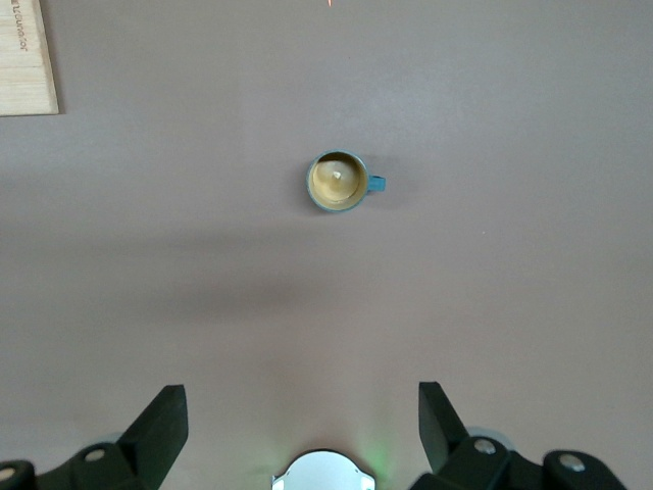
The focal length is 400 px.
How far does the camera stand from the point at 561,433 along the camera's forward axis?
0.70m

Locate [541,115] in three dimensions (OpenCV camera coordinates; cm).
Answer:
(31.4, -19.3, 58.0)

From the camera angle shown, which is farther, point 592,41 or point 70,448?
point 70,448

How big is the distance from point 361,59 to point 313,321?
0.41 m

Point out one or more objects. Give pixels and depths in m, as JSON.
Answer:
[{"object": "small loop handle", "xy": [375, 184], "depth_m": 0.538}]

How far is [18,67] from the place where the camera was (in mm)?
563

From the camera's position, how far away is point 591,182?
0.60 m

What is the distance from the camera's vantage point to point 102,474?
0.10 metres

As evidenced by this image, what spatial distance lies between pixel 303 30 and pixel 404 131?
203 millimetres

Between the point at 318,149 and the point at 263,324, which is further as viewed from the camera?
the point at 263,324

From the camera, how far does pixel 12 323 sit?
2.171 feet

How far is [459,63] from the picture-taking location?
0.56 meters

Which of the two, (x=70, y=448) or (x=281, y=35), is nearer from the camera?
(x=281, y=35)

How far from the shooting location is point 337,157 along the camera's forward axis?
58.8cm

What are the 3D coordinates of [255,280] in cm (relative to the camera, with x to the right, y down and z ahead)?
(-11.9, 5.5, 64.2)

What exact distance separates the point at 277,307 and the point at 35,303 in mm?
405

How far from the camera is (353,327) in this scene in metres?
0.66

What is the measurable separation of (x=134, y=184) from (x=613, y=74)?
730mm
